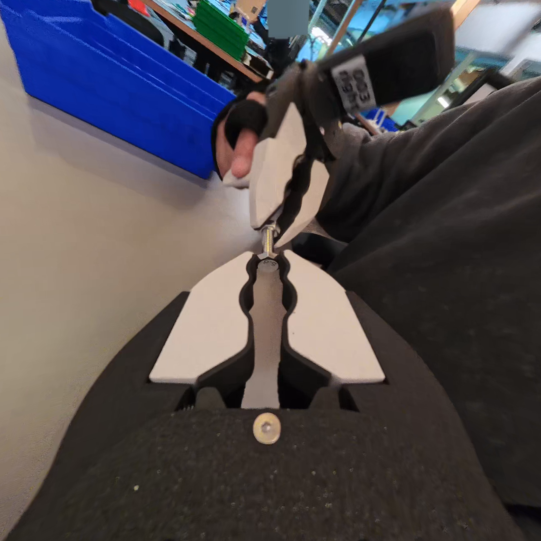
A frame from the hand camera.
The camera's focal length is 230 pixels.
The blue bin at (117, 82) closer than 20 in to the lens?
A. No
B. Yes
B. Yes
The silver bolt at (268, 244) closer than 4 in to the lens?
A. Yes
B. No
B. No
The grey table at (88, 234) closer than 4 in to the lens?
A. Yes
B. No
B. No
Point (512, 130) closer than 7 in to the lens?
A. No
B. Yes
A. No
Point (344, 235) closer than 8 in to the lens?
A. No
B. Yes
A. No
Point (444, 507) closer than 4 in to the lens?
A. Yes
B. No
A. Yes
